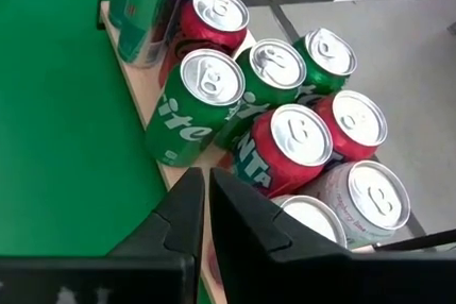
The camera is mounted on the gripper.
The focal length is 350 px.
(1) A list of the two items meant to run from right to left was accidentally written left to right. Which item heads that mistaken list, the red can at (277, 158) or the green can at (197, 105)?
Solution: the green can
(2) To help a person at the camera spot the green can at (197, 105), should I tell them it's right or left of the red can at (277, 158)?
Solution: left
